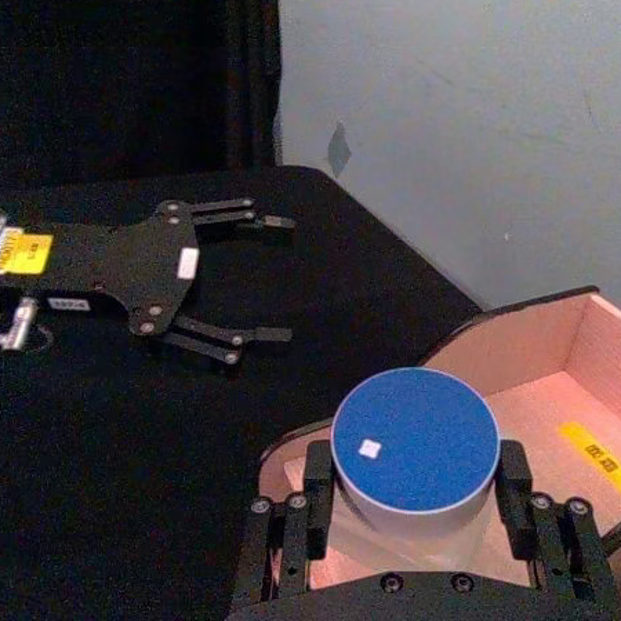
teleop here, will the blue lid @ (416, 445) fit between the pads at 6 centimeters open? Yep.
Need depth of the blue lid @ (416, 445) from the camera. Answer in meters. That's 0.150 meters.
